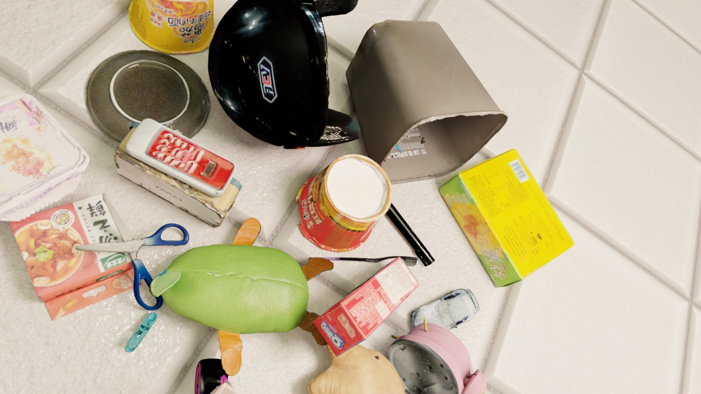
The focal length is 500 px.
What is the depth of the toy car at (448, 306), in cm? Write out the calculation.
Opposite edges: (411, 327), (474, 295)
Real size ≈ 11.3 cm
Size in pixels = √((474 − 411)² + (327 − 295)²) = 71 px
Distance = focal length × real size / size in pixels = 500 × 11.3 / 71 = 79.6 cm
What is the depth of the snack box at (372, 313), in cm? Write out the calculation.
Opposite edges: (325, 340), (412, 274)
Real size ≈ 15.4 cm
Size in pixels = √((412 − 325)² + (340 − 274)²) = 109 px
Distance = focal length × real size / size in pixels = 500 × 15.4 / 109 = 70.6 cm
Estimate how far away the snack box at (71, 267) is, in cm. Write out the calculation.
Opposite edges: (28, 272), (130, 233)
Real size ≈ 13.9 cm
Size in pixels = √((130 − 28)² + (272 − 233)²) = 109 px
Distance = focal length × real size / size in pixels = 500 × 13.9 / 109 = 63.8 cm
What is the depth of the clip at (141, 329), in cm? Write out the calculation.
Opposite edges: (155, 312), (126, 352)
Real size ≈ 6.3 cm
Size in pixels = √((155 − 126)² + (352 − 312)²) = 49 px
Distance = focal length × real size / size in pixels = 500 × 6.3 / 49 = 64.3 cm
